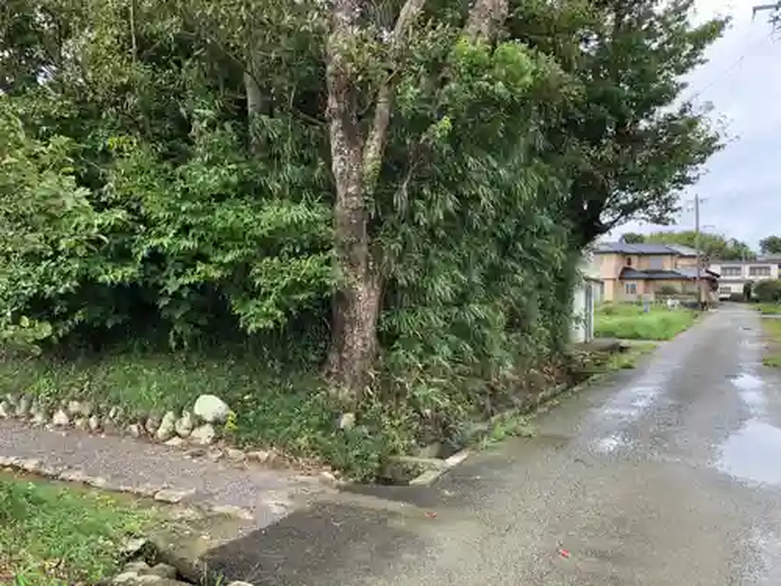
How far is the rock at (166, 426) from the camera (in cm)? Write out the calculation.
Edge pixels: (173, 411), (160, 441)
Real size ≈ 28.9 cm
Size in the image = √((173 − 160)² + (441 − 411)²) = 33 px
Focal length ≈ 640 px
Depth = focal length × real size ÷ size in the image = 640 × 28.9 ÷ 33 = 560.5 cm
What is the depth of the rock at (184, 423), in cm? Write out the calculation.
Edge pixels: (191, 412), (177, 433)
Real size ≈ 21.8 cm
Size in the image = √((191 − 177)² + (433 − 412)²) = 25 px
Depth = focal length × real size ÷ size in the image = 640 × 21.8 ÷ 25 = 558.1 cm
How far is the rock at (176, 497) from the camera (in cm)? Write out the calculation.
Edge pixels: (154, 494), (191, 495)
Real size ≈ 24.7 cm
Size in the image = √((191 − 154)² + (495 − 494)²) = 37 px
Depth = focal length × real size ÷ size in the image = 640 × 24.7 ÷ 37 = 427.2 cm
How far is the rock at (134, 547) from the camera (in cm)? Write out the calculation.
Edge pixels: (119, 553), (149, 541)
Real size ≈ 17.2 cm
Size in the image = √((149 − 119)² + (553 − 541)²) = 32 px
Depth = focal length × real size ÷ size in the image = 640 × 17.2 ÷ 32 = 344.0 cm
